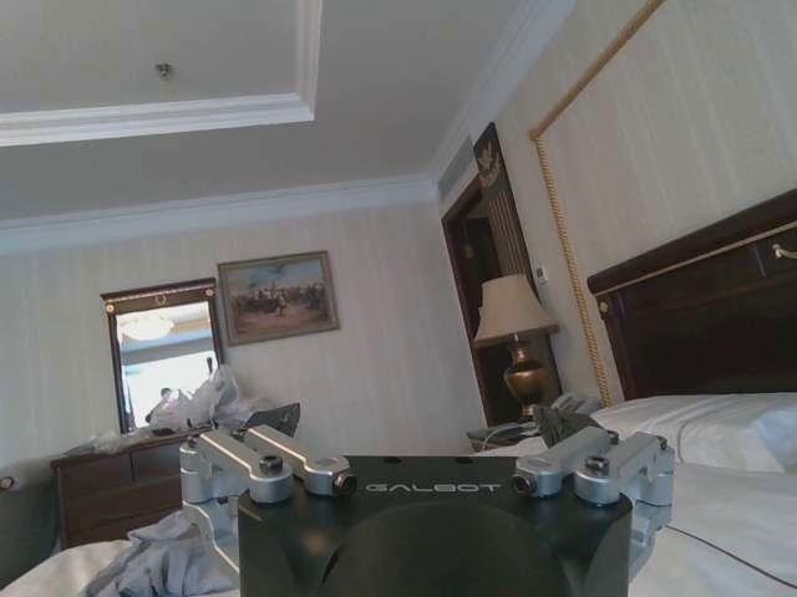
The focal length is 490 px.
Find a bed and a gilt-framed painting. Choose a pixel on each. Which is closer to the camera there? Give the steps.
Bed: at (734, 499), depth ≈ 67.0 cm
Gilt-framed painting: at (277, 295), depth ≈ 358.0 cm
Compare the depths: 67.0 < 358.0
Closer: bed
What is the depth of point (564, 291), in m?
2.397
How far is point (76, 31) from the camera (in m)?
2.058
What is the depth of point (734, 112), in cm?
140.4
